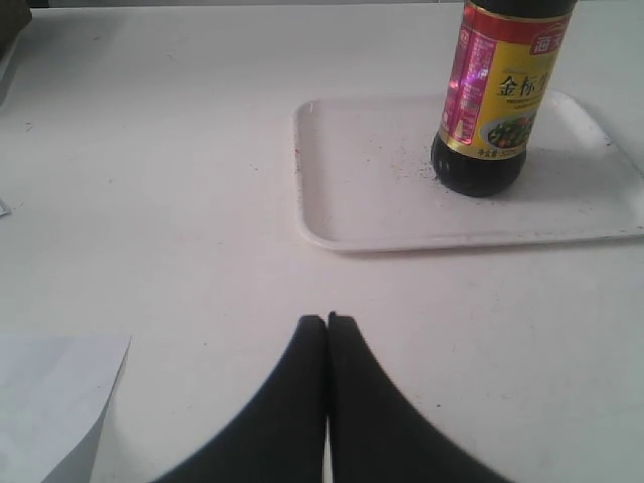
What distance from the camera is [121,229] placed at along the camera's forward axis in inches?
13.55

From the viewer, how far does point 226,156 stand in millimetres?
411

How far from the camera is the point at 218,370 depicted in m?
0.26

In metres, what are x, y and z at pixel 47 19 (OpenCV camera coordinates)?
(-0.340, -0.249, 0.624)

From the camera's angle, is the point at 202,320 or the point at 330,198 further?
the point at 330,198

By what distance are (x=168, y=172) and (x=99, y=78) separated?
0.19m

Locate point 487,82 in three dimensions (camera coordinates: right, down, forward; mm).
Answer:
(102, -84, 304)

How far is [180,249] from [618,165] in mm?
338

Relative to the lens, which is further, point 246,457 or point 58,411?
point 58,411

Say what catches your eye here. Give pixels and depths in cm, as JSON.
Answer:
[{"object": "tray", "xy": [371, 202], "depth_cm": 36.4}, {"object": "bottle", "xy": [492, 100], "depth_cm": 31.0}]

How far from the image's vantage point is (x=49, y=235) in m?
0.34

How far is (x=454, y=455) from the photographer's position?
0.07 m

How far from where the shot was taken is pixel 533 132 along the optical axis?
0.43m

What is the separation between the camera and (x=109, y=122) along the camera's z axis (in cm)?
44.9

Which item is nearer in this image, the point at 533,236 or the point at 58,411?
the point at 58,411

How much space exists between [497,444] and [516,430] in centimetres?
1.3

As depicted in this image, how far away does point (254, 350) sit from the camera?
0.27 meters

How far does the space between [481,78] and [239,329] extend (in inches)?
8.22
